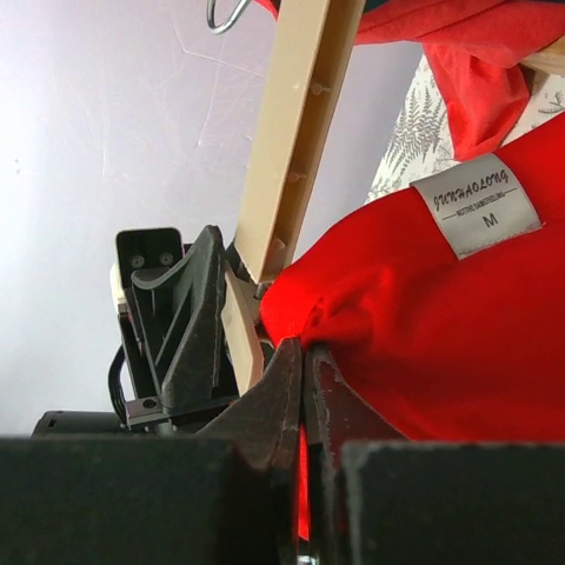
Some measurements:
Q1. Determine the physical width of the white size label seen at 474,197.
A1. 3.1 cm

